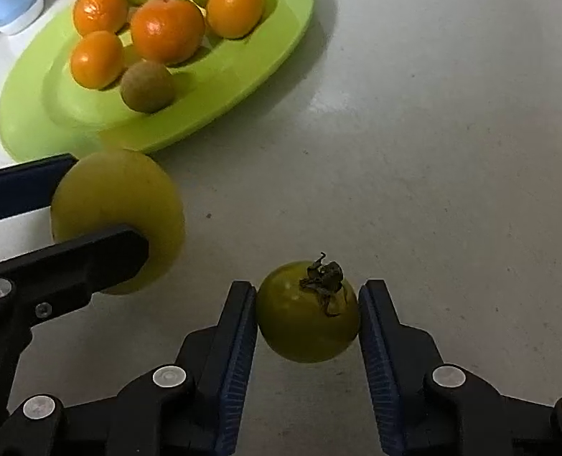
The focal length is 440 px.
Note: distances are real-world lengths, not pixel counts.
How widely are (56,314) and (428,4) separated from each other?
0.810 feet

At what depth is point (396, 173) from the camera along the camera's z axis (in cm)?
17.8

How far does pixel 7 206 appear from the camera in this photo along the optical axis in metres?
0.14

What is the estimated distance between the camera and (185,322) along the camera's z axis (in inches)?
6.57

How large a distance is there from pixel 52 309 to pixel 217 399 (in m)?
0.06

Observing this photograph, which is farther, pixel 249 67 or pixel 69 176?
pixel 249 67

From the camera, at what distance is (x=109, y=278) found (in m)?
0.12

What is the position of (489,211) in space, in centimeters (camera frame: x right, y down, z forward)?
(8.2, -0.5, 16.0)

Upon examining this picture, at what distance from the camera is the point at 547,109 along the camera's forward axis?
0.17m

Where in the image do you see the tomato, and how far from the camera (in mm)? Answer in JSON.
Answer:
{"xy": [306, 310], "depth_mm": 110}

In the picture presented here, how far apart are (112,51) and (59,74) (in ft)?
0.22

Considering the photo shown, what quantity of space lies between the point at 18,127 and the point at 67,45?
8.7 cm

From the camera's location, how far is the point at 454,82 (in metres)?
0.20

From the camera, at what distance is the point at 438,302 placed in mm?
148

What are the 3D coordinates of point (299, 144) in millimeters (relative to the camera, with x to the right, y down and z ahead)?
(8, -37, 197)

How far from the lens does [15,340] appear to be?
0.302 feet

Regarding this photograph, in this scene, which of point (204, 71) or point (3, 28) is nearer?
point (204, 71)

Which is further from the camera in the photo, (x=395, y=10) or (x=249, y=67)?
(x=395, y=10)
